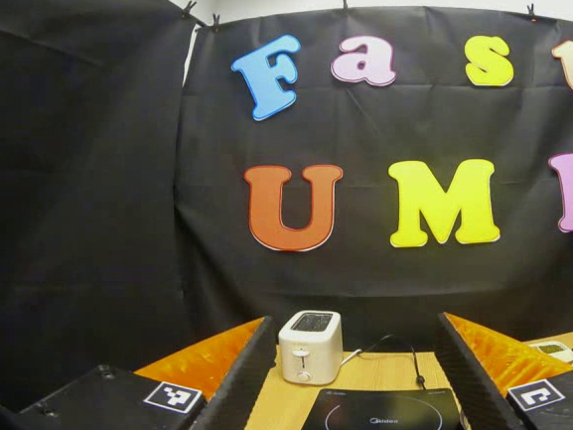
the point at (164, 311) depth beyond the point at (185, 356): 846 millimetres.
